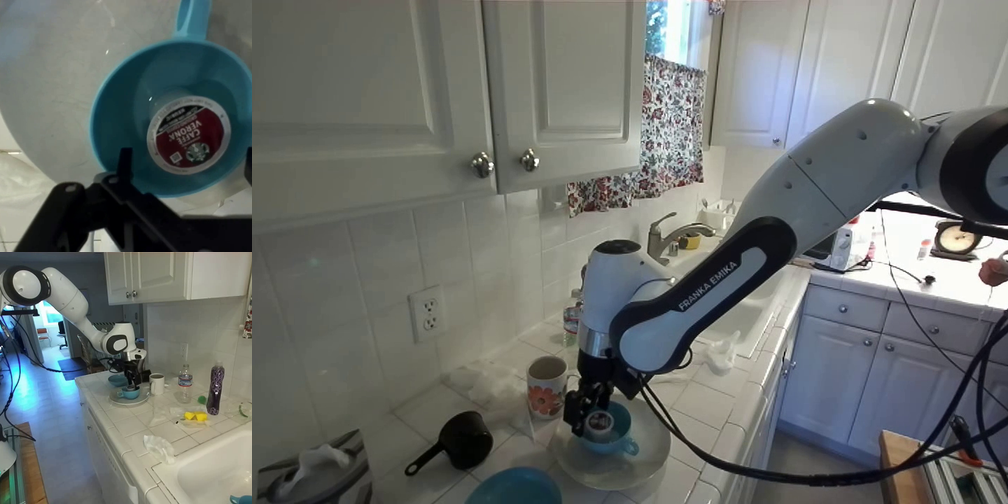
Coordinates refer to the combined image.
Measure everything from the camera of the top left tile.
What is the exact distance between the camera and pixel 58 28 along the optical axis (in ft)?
0.550

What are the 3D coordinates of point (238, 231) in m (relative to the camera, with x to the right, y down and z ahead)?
(0.039, 0.037, 0.087)

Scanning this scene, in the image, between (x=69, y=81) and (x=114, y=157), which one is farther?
(x=69, y=81)

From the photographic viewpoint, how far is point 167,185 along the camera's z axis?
16.9 centimetres

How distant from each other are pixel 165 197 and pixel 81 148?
0.080 meters

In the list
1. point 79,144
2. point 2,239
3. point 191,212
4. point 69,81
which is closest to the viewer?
point 69,81

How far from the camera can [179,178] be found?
0.172 meters

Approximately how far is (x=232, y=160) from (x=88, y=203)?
9.9 cm

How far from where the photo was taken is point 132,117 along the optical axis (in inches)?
6.49

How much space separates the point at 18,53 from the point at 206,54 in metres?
0.115

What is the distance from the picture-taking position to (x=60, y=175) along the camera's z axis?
20.4 centimetres

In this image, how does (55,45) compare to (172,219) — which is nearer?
(172,219)

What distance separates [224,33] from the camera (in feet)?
0.563

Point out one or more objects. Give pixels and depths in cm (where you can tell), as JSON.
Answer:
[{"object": "white plate", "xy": [39, 77], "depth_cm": 18.0}, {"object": "blue cup", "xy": [112, 105]}, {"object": "white container", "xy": [189, 134], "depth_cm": 14.6}]

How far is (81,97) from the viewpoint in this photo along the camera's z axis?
0.192 m

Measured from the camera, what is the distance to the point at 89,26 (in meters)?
0.170

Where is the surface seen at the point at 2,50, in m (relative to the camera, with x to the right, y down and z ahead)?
(-0.074, -0.046, 0.161)

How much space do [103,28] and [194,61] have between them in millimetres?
65
